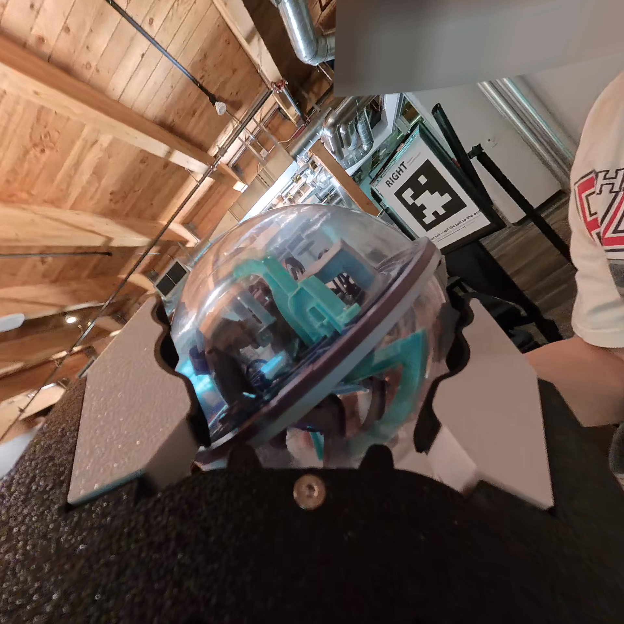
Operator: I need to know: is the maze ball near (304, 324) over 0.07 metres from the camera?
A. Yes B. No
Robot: A
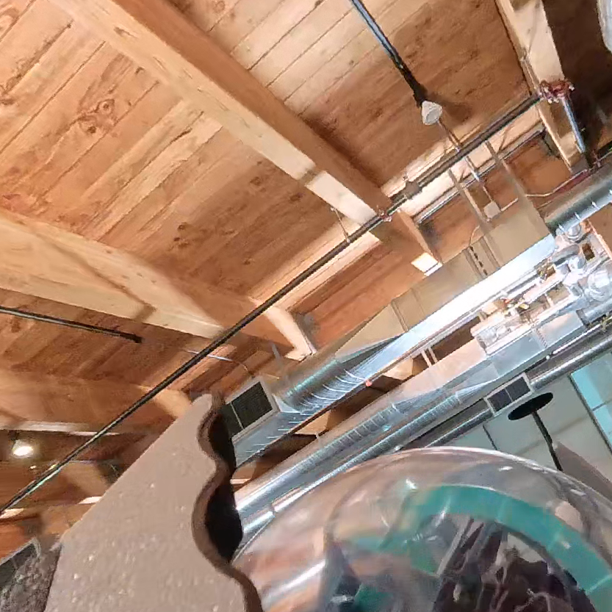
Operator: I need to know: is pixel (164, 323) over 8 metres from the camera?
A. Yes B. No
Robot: B
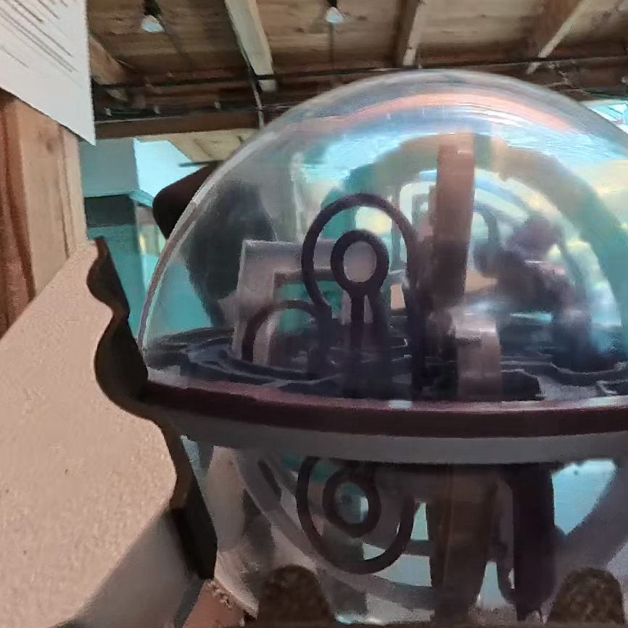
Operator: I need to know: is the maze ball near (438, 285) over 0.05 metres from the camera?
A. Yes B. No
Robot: A
